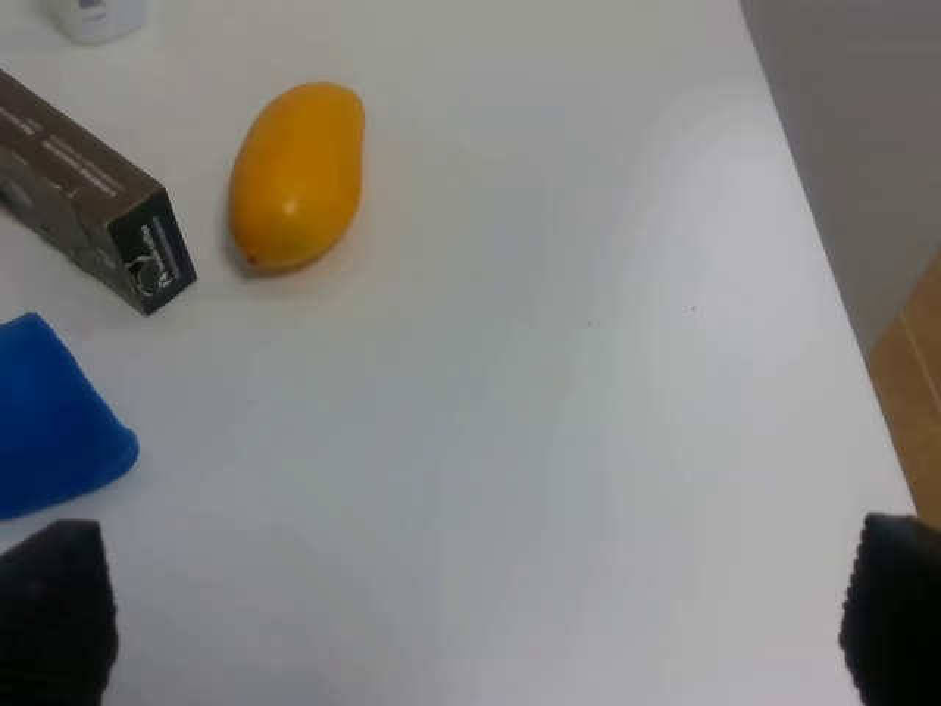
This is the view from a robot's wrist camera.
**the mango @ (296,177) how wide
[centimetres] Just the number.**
6.7

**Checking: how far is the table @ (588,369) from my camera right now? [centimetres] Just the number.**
43.9

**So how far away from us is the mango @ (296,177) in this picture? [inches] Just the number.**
17.3

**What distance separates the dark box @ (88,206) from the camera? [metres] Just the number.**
0.406

